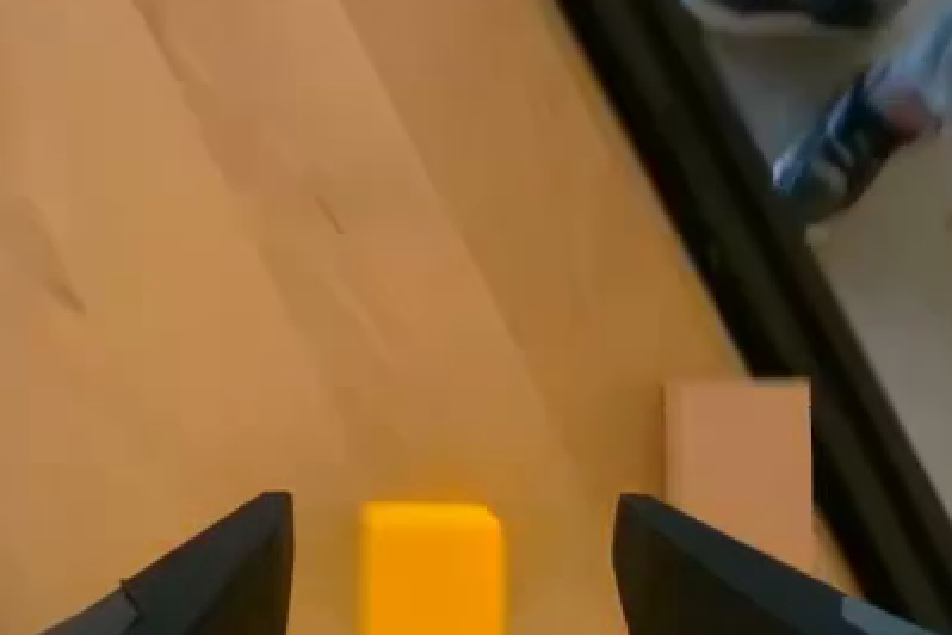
Input: Determine whether the tan block seen at column 740, row 457 is within 30 cm of the end-effector fingertips. True or false?
Output: true
Input: Current distance from fingertips to the yellow block seen at column 437, row 578?
Output: roughly 7.6 cm
